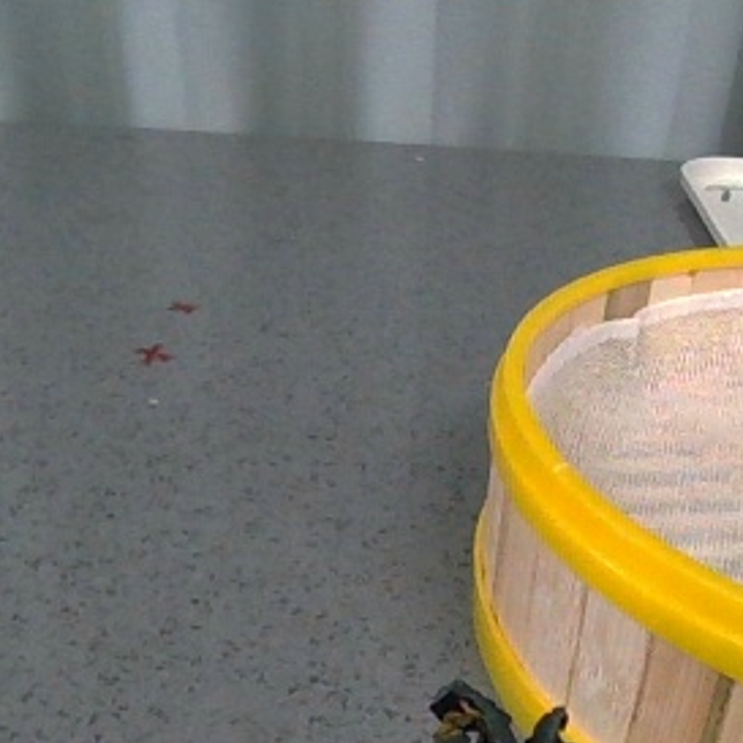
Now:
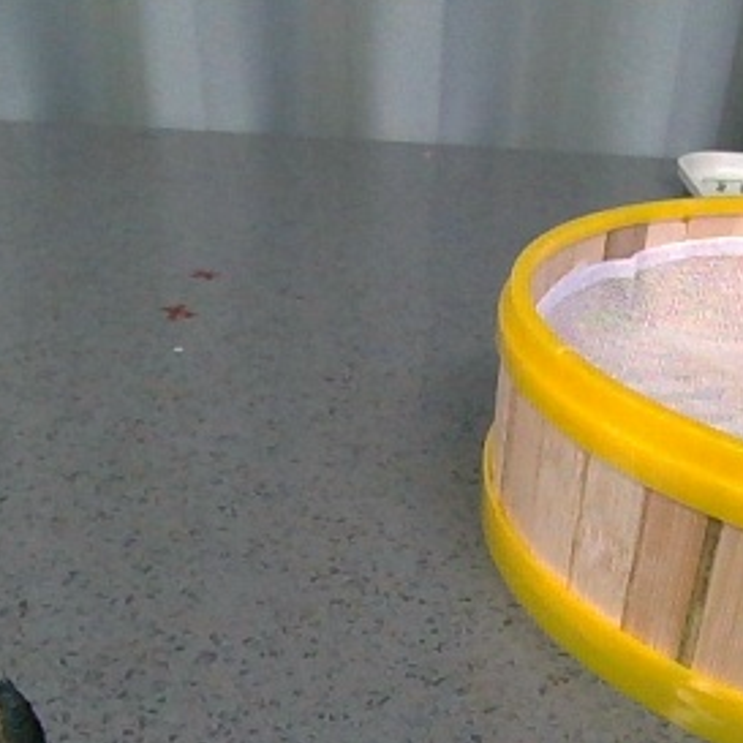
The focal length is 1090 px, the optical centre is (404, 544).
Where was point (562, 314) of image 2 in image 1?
[559, 383]
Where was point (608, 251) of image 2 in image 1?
[609, 311]
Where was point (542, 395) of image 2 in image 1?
[539, 516]
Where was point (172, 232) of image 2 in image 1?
[151, 255]
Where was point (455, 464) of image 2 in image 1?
[445, 541]
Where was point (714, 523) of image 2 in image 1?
[725, 680]
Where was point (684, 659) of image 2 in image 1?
out of view
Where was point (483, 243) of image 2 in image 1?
[476, 266]
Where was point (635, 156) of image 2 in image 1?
[636, 159]
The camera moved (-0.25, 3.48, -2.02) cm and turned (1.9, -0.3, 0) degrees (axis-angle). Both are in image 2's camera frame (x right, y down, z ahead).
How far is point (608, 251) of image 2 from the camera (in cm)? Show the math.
Same point in image 1: (609, 311)
Lens distortion: small
Without the rotation = (609, 311) rotated by (-1.9, 0.3, 0) degrees = (614, 348)
Disparity in y = 348 - 251 = 97 px
Pixels from centre = 348 - 544 = -196 px
Depth = (focal length * move down - pixels from centre * move ahead) / disparity = (1090 * 3.48 - (-196) * (-2.02)) / 97 = (3793.2 - 395.92) / 97 = 3397.28 / 97 = 35.0 cm
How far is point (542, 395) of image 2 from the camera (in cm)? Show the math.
Same point in image 1: (539, 516)
Lens distortion: small
Without the rotation = (539, 516) rotated by (-1.9, 0.3, 0) degrees = (545, 552)
Disparity in y = 552 - 395 = 157 px
Pixels from centre = 552 - 544 = 8 px
Depth = (focal length * move down - pixels from centre * move ahead) / disparity = (1090 * 3.48 - 8 * (-2.02)) / 157 = (3793.2 - (-16.16)) / 157 = 3809.36 / 157 = 24.3 cm
